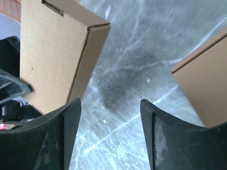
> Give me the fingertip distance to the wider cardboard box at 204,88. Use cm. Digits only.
8.4
